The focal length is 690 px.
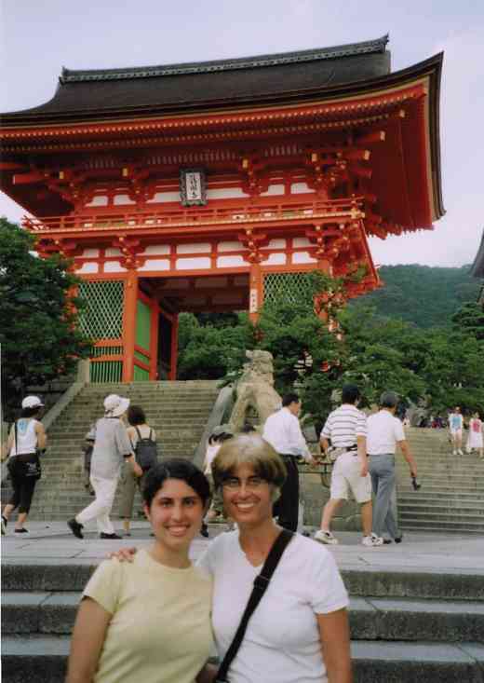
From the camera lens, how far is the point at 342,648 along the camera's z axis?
2277 millimetres

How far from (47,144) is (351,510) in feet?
43.4

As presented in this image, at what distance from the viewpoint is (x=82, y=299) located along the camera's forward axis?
1659 cm

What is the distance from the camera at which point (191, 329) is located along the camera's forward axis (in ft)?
104

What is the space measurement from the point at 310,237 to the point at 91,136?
620cm

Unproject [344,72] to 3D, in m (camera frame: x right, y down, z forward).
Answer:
(3.15, -8.24, 21.08)

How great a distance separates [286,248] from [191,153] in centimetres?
363

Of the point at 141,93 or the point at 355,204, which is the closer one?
the point at 355,204

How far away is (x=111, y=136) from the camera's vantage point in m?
17.8

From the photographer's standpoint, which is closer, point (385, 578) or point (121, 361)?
point (385, 578)

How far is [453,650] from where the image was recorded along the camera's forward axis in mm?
3607

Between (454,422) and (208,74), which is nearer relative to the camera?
(454,422)

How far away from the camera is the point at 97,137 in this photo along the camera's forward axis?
17.8 meters

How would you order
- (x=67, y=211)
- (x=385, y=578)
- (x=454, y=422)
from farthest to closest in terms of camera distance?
(x=67, y=211)
(x=454, y=422)
(x=385, y=578)

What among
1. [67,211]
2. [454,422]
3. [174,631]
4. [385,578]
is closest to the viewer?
[174,631]

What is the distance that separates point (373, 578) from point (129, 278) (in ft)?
50.1

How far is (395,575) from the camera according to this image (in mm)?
4172

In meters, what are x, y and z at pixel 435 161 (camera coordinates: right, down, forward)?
(5.65, -5.25, 20.12)

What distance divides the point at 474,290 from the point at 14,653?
2481 inches

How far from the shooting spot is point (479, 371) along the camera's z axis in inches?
660

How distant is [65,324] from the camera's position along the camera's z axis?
15625mm

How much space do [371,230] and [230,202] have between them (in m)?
6.13

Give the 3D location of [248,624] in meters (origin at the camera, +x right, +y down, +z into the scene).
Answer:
(0.02, 0.95, 2.30)
